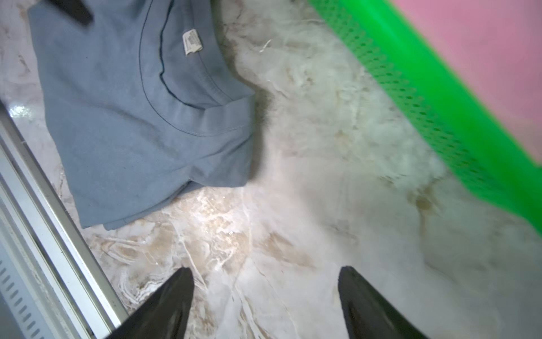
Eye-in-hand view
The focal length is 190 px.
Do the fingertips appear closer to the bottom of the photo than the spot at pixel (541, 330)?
No.
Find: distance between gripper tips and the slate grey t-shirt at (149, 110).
211 mm.
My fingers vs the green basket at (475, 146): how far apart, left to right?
102 mm right.
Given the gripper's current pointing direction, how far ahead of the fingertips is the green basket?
27 mm.
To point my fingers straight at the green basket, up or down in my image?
Up.
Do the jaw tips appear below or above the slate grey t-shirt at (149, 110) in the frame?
Below.
